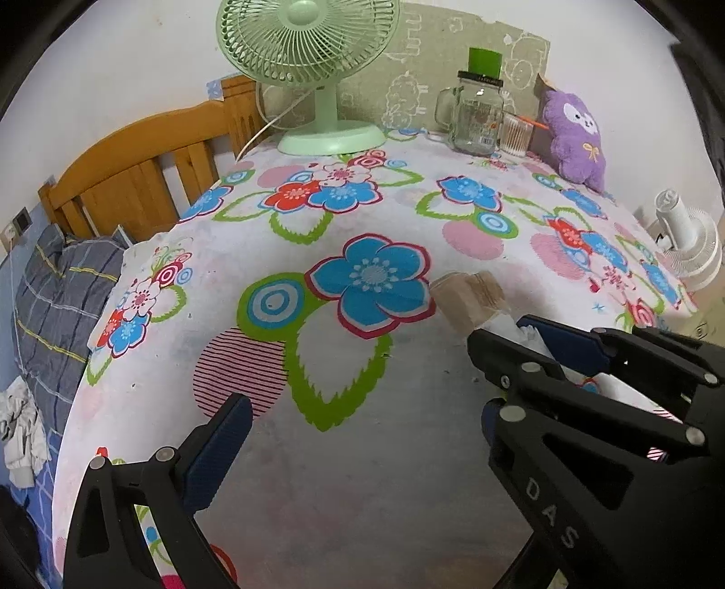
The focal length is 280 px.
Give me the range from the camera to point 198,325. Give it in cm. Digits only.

15.7

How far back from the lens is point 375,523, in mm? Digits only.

93

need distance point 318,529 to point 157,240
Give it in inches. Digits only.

19.3

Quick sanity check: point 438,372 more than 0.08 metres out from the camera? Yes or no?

Yes

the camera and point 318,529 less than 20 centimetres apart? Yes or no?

Yes

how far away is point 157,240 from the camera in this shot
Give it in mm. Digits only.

368

